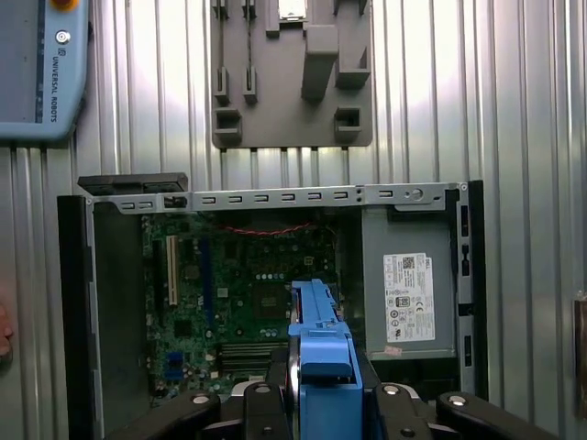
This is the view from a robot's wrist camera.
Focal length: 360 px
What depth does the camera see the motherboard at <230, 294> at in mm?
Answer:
Its depth is about 460 mm.
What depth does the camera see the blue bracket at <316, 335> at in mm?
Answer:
Its depth is about 138 mm.
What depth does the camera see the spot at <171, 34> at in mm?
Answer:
Its depth is about 470 mm.
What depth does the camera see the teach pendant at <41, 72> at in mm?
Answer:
Its depth is about 439 mm.
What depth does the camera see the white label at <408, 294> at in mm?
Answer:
Its depth is about 318 mm.
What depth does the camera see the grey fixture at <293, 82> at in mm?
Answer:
Its depth is about 467 mm.
